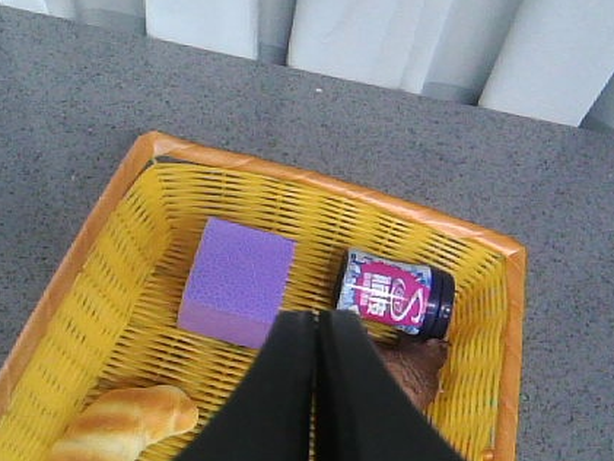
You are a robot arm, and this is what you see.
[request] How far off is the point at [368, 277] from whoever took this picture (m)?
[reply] The estimated depth of the point at [368, 277] from the camera is 0.489 m.
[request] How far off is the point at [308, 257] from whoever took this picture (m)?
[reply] The estimated depth of the point at [308, 257] from the camera is 0.533 m.
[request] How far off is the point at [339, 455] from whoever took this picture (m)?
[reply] The estimated depth of the point at [339, 455] from the camera is 0.075 m.
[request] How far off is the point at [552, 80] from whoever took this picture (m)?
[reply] The estimated depth of the point at [552, 80] from the camera is 0.616 m.
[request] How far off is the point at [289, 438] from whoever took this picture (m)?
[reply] The estimated depth of the point at [289, 438] from the camera is 0.076 m.
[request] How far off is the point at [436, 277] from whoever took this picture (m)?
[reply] The estimated depth of the point at [436, 277] from the camera is 0.496 m.
